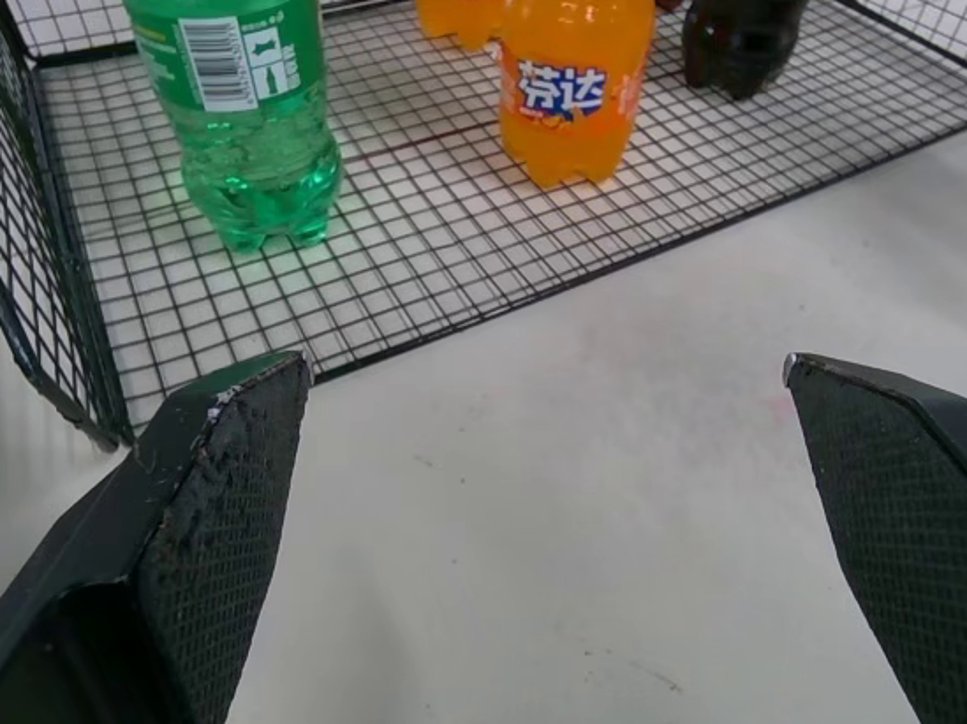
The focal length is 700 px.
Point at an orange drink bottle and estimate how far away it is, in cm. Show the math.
Position in the image: (578, 23)
Edge pixels: (503, 28), (648, 47)
Apparent size = √((648 - 503)² + (47 - 28)²) = 146 px
Actual size ≈ 5.7 cm
Depth = focal length · actual size / apparent size = 700 · 5.7 / 146 = 27.3 cm
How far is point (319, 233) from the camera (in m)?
0.278
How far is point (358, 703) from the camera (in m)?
0.165
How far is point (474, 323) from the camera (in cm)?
25.1
